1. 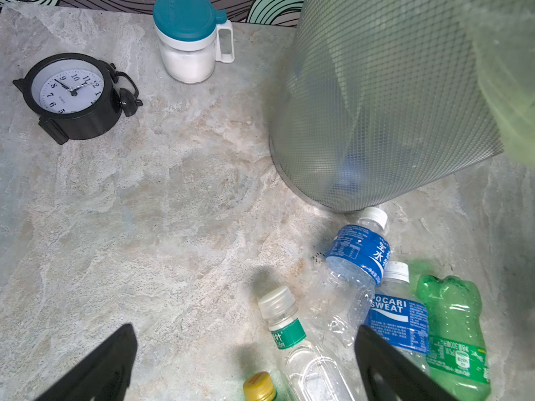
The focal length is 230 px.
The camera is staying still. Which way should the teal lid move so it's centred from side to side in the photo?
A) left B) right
B
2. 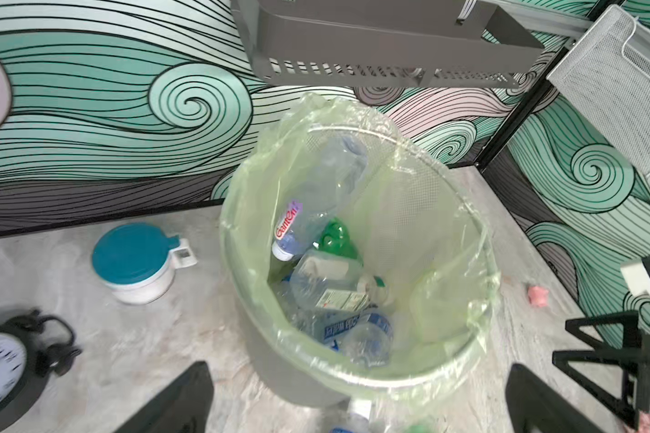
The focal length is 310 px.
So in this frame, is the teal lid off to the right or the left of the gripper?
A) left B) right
A
